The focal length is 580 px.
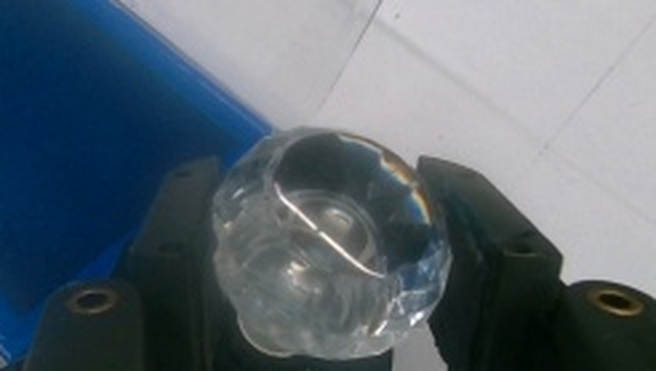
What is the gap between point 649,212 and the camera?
0.617ft

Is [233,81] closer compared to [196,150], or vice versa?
[196,150]

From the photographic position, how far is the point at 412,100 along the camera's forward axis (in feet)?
0.629

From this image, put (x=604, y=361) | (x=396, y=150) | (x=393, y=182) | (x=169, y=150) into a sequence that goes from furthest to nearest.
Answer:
(x=396, y=150), (x=169, y=150), (x=393, y=182), (x=604, y=361)

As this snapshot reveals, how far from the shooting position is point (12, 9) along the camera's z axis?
15.8 centimetres

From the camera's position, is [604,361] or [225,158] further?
[225,158]

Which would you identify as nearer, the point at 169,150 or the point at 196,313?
the point at 196,313

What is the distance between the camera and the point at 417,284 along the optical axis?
86 mm

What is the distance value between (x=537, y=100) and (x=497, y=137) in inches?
1.00

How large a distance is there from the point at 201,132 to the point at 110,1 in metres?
0.053

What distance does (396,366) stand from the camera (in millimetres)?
143

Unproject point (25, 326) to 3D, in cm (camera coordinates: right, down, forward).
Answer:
(-6.3, 2.9, 11.3)

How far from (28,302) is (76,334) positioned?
0.208ft

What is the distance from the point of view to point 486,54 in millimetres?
211

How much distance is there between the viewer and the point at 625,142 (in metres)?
0.202

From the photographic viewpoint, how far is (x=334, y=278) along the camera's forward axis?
0.082m

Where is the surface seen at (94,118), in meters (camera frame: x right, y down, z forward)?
(-0.061, -0.017, 0.145)

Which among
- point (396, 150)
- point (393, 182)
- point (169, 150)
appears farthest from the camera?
point (396, 150)

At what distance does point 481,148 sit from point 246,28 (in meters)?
0.086

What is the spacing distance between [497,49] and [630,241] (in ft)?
0.259

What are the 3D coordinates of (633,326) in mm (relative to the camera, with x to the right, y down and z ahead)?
(35, 16, 71)

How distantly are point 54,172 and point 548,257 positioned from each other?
4.34 inches

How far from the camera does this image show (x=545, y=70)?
213 millimetres
